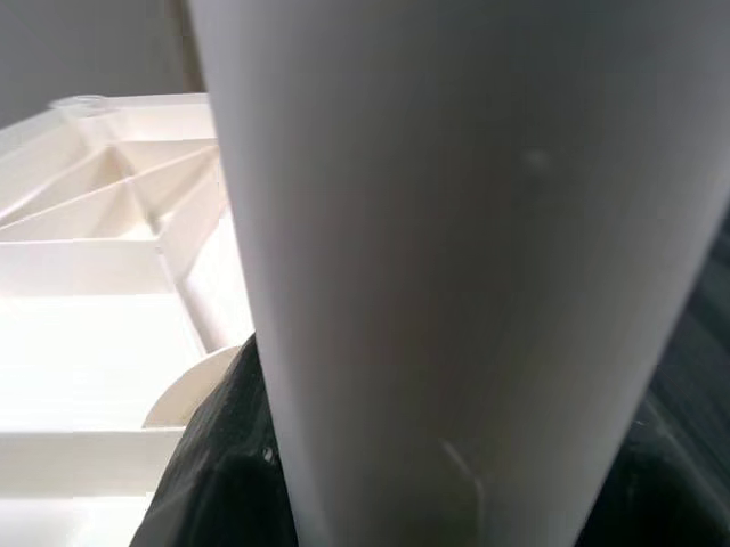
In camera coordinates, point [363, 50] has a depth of 0.042 metres.
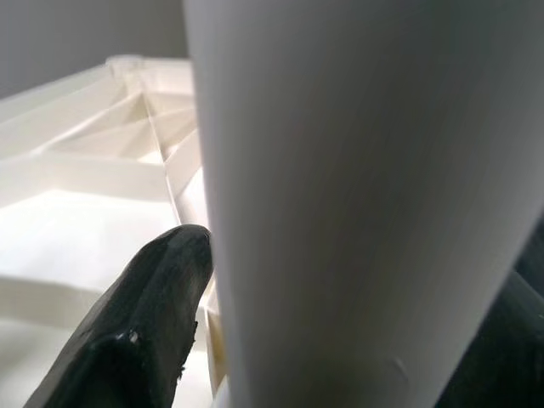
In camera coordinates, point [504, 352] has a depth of 0.057 metres.
